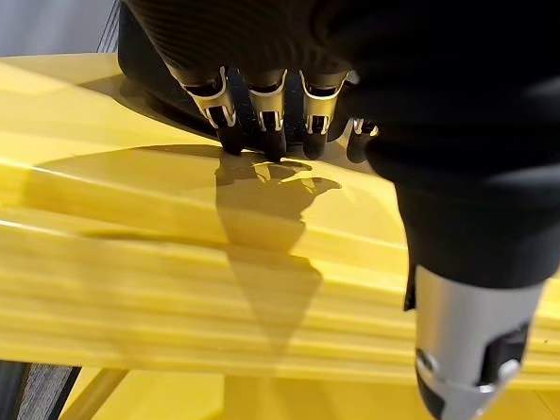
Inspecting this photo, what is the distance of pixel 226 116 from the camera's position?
0.478 ft

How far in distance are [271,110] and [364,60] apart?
0.097 meters

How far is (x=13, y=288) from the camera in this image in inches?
3.73

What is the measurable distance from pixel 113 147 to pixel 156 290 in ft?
0.198

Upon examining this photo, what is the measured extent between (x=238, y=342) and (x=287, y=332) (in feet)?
0.064

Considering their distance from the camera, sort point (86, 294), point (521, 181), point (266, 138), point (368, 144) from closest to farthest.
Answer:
point (521, 181) → point (368, 144) → point (86, 294) → point (266, 138)

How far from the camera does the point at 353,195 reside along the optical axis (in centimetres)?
15.4

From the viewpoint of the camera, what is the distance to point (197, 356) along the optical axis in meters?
0.114

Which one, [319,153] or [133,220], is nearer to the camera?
[133,220]

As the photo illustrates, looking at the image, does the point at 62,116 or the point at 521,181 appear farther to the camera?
the point at 62,116

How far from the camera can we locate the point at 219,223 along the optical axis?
10.4cm

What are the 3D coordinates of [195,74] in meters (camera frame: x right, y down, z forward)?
(-0.030, -0.048, 0.108)

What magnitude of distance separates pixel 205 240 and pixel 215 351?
0.046m

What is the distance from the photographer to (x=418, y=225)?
0.201 ft

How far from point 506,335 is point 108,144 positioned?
0.463 ft

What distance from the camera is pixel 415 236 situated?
0.208 ft

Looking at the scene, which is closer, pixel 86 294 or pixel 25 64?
pixel 86 294

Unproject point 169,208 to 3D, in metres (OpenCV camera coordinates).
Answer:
(-0.037, 0.000, 0.100)

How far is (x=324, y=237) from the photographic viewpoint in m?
0.112

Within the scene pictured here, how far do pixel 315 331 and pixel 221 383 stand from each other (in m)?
0.288

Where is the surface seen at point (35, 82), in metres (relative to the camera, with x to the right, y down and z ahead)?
(-0.121, -0.063, 0.152)

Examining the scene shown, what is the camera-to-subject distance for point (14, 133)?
4.15 inches

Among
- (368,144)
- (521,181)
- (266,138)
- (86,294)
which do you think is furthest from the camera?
(266,138)
